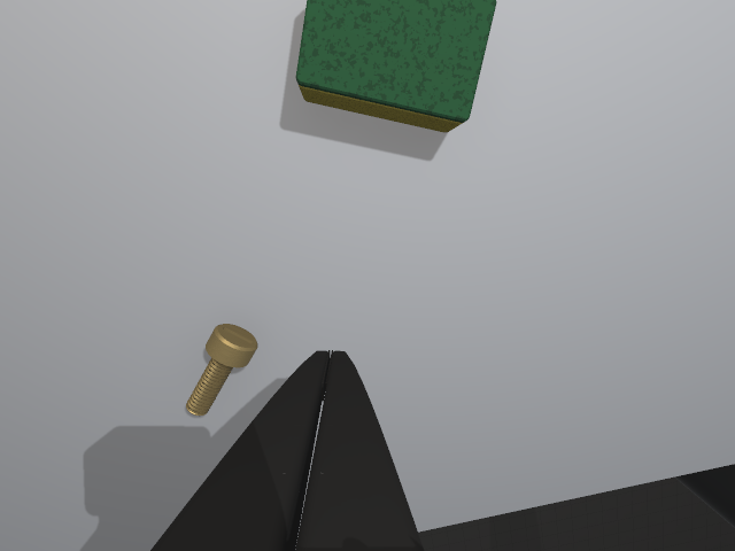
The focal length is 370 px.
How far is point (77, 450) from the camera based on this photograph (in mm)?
270

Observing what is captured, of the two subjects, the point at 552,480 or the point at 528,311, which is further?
the point at 552,480

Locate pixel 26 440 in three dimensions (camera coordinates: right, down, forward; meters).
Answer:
(-0.246, 0.119, 0.266)

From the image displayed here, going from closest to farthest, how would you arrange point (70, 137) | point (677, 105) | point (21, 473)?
point (70, 137)
point (677, 105)
point (21, 473)

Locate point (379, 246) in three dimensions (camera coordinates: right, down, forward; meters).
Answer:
(0.008, -0.020, 0.253)

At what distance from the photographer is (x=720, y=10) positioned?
0.236 meters

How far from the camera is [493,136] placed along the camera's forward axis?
9.57 inches

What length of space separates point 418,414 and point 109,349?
22.7cm

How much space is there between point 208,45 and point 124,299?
0.171 m

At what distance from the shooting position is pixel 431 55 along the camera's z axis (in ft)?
0.635

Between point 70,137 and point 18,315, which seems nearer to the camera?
point 70,137

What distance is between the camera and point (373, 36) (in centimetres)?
19.0

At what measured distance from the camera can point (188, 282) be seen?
25.0 cm

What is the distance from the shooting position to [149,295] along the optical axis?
0.821ft

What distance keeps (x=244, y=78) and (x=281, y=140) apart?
42 mm

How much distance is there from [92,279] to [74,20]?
15.5 centimetres

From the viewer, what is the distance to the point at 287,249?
0.250 meters
